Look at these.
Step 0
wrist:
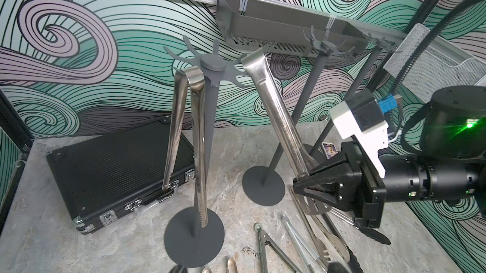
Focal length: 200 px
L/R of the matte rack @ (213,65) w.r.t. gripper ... left
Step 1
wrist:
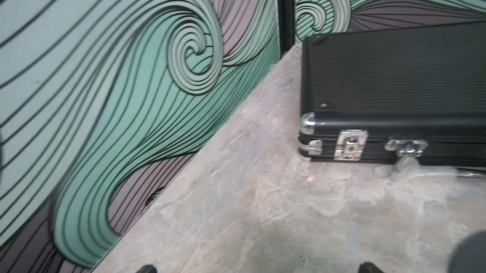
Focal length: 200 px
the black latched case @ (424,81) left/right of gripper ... right
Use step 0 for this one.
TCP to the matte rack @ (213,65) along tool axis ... 160 millimeters
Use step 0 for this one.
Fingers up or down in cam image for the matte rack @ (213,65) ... up
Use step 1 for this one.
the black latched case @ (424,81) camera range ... 221 millimeters
